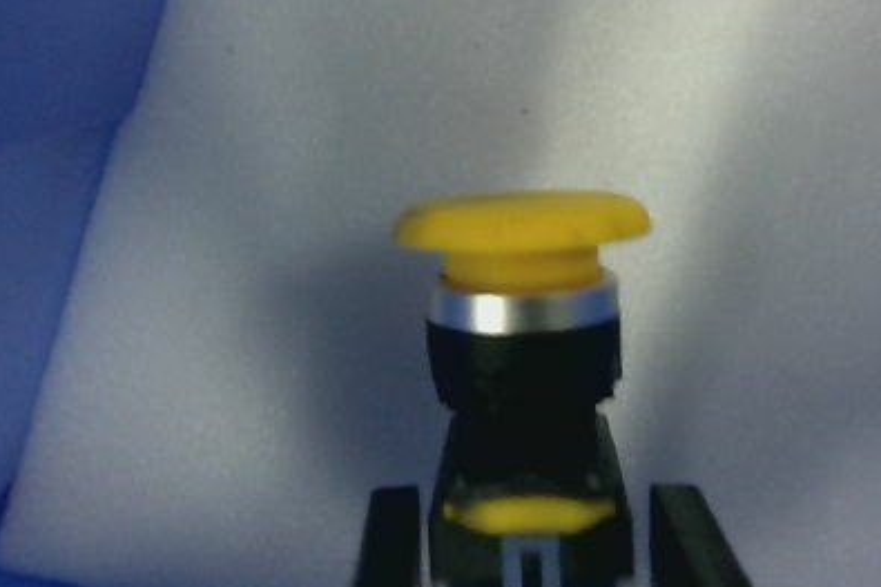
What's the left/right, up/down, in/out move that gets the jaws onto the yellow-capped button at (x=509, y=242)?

The move is 0.5 centimeters left, 5.0 centimeters up and 1.4 centimeters back.

